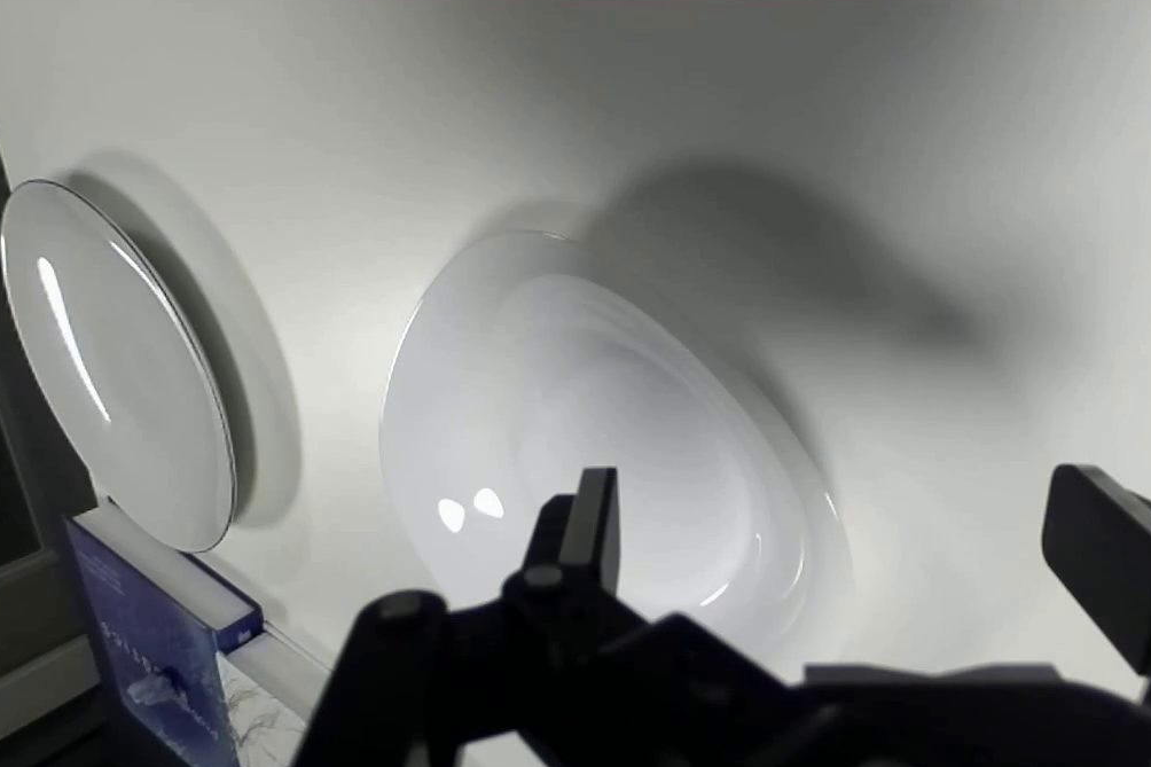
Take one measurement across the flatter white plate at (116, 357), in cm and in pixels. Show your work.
Real size ≈ 23.4 cm
Opposite edges: (24, 184), (213, 546)
Size in the image = √((213 - 24)² + (546 - 184)²) = 408 px
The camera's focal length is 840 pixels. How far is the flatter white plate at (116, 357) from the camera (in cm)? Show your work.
Depth = focal length × real size / size in the image = 840 × 23.4 / 408 = 48.2 cm
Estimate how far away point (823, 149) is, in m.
0.250
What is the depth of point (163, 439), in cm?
52.3
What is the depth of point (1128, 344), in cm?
22.5
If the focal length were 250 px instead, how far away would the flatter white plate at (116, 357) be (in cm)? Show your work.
Depth = focal length × real size / size in the image = 250 × 23.4 / 408 = 14.3 cm
